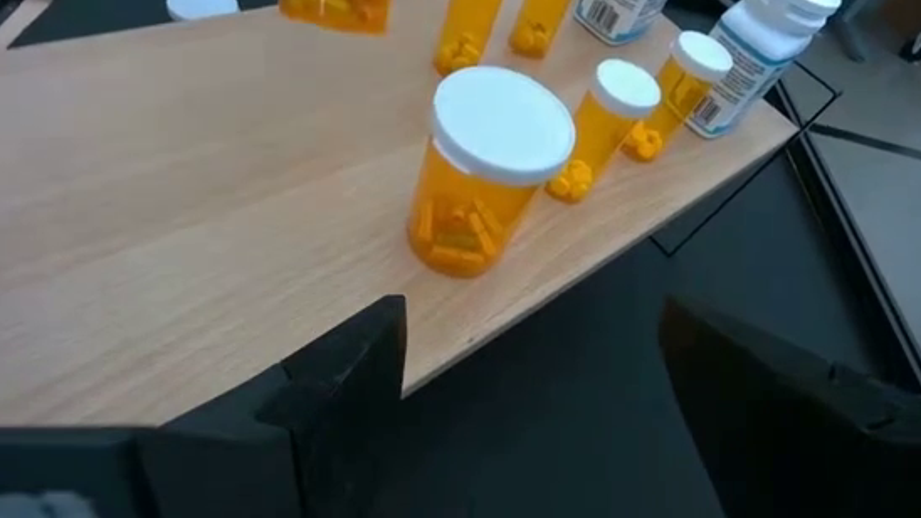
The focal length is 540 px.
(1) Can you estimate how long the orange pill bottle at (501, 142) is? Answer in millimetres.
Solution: around 74 mm
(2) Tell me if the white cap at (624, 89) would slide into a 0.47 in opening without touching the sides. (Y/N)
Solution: N
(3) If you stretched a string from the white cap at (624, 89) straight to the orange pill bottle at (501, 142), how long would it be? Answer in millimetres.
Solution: around 67 mm
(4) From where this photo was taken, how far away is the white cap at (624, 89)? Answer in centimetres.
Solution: around 19.8 cm
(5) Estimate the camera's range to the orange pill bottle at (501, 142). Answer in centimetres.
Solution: around 15.7 cm
